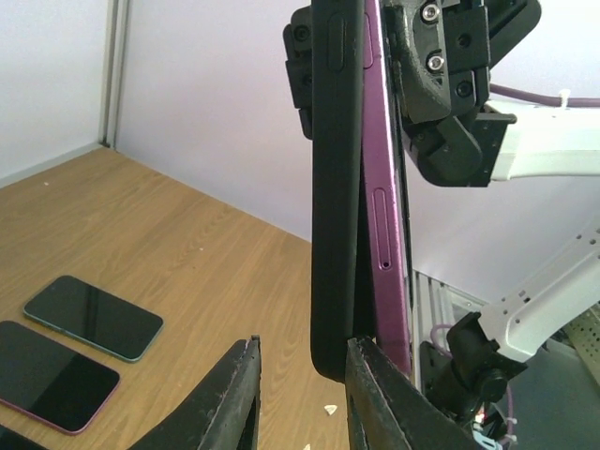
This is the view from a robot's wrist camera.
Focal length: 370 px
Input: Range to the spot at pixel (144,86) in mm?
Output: 745
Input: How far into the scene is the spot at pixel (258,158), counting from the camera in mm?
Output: 764
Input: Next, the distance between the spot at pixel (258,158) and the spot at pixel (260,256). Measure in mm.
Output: 222
